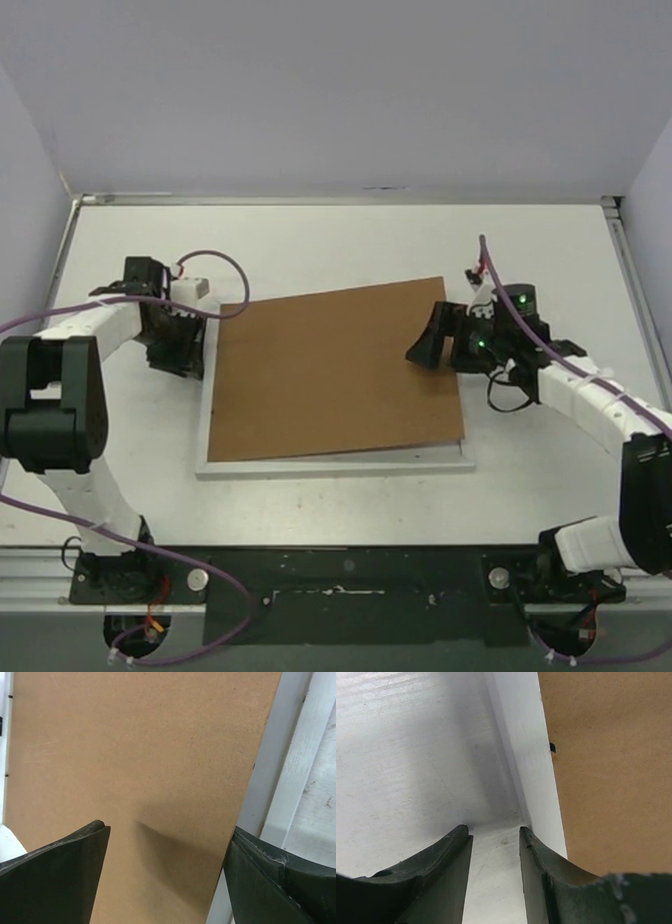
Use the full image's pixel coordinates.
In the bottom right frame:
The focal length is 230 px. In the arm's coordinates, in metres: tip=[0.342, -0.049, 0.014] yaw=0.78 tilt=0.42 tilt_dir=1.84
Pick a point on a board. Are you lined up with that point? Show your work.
Board: pixel (641, 769)
Going straight down, the gripper lands at: (492, 824)
Offset right in the picture ≈ 0.098 m
Offset up in the picture ≈ 0.035 m
Picture right, in the arm's axes = (cos(yaw), sin(yaw)) = (cos(0.78), sin(0.78)) = (0.711, 0.703)
Picture up, in the arm's axes = (-sin(yaw), cos(yaw)) = (-0.703, 0.711)
Move = offset right × picture right + offset up × picture up = 0.098 × (0.711, 0.703) + 0.035 × (-0.703, 0.711) = (0.045, 0.094) m
New position = tip + move = (0.342, -0.049) + (0.045, 0.094) = (0.387, 0.045) m
Distance to move = √(0.045² + 0.094²) = 0.104 m
Lined up (within 0.02 m)? 0.104 ≥ 0.02, so no
